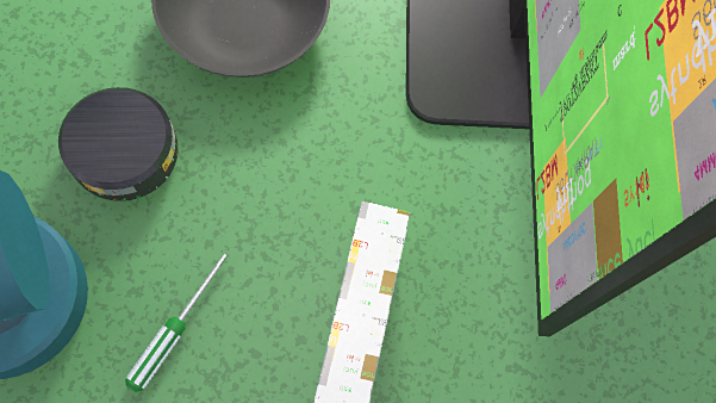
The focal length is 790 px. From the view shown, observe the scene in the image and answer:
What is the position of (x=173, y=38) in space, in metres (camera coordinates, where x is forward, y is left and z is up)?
(0.652, 0.150, 0.132)

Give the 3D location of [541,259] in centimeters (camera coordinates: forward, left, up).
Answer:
(51.5, -12.1, -3.8)

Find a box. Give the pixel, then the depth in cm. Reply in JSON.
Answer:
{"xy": [355, 341], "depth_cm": 51.2}

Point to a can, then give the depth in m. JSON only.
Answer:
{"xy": [118, 143], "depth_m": 0.609}

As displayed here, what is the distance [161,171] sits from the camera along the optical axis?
0.615 meters

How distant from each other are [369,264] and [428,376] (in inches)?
4.77

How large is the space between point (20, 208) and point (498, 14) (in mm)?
418

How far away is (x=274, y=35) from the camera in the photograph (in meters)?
0.682

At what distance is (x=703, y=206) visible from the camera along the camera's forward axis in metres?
0.292

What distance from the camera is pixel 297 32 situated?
0.679 metres

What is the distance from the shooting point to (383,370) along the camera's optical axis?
23.46 inches

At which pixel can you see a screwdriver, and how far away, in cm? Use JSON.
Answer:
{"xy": [163, 341], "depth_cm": 58.1}

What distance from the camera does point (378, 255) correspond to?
53.2 centimetres

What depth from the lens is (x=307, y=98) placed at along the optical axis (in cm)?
66.8

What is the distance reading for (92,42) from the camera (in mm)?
676
